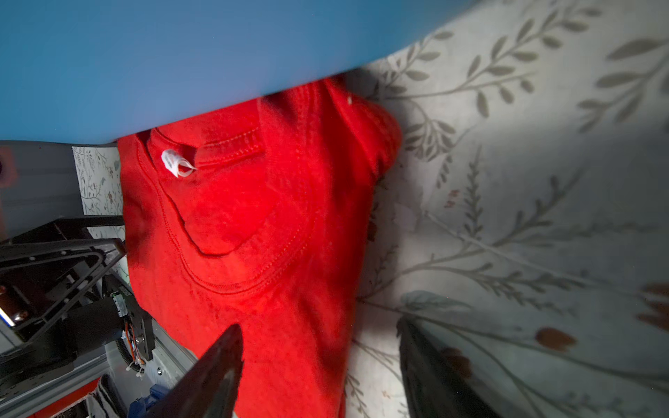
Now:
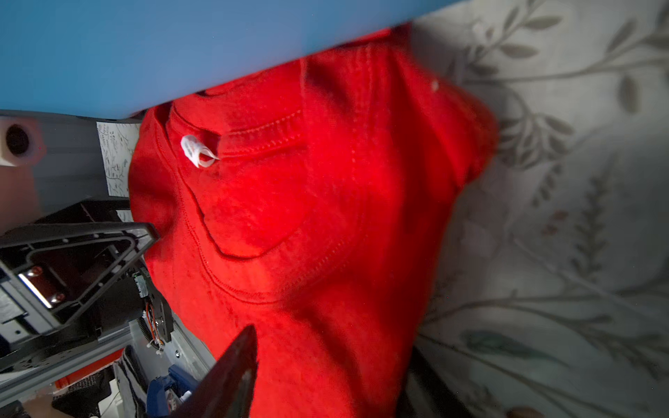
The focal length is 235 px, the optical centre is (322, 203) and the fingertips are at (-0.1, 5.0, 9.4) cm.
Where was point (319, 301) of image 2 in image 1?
[286, 283]
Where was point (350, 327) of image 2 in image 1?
[313, 301]
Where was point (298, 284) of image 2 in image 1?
[268, 270]
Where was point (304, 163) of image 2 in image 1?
[265, 165]
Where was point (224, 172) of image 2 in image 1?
[201, 179]
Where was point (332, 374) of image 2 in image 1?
[300, 345]
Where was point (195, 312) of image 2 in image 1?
[178, 315]
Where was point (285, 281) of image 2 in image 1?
[257, 268]
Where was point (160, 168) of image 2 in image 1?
[141, 182]
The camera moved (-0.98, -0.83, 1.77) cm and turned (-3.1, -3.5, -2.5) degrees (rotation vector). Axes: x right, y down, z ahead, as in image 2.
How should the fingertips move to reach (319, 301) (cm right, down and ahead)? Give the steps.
Same point in image 1: (286, 283)
Lens distortion: small
Without the rotation = (286, 283) rotated by (3.1, 3.5, 2.5) degrees = (298, 267)
Shift in y = 267 - 301 = -34 px
Pixels from centre = 267 - 203 = 64 px
Depth = (focal length · move down - pixels from centre · move ahead) / shift = (235 · (-0.83) - 64 · 1.77) / (-34) = (-195.05 - 113.28) / (-34) = -308.33 / (-34) = 9.1 cm
Right of the camera ≈ -0.1 cm
Down from the camera ≈ 3.5 cm
Offset = (right, down, depth) - fingertips = (-0.1, 3.5, 9.1) - (-0.1, 5.0, 9.4) = (0.0, -1.5, -0.3) cm
Between the fingers? maybe
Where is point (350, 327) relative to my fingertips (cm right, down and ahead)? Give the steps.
Same point in image 1: (313, 301)
Lens distortion: small
Without the rotation = (313, 301) rotated by (3.1, 3.5, 2.5) degrees = (323, 286)
Shift in y = 286 - 327 = -41 px
Pixels from centre = 286 - 203 = 83 px
Depth = (focal length · move down - pixels from centre · move ahead) / shift = (235 · (-0.83) - 83 · 1.77) / (-41) = (-195.05 - 146.91) / (-41) = -341.96 / (-41) = 8.3 cm
Right of the camera ≈ 1.0 cm
Down from the camera ≈ 4.1 cm
Offset = (right, down, depth) - fingertips = (1.0, 4.1, 8.3) - (-0.1, 5.0, 9.4) = (1.1, -0.9, -1.1) cm
Between the fingers? maybe
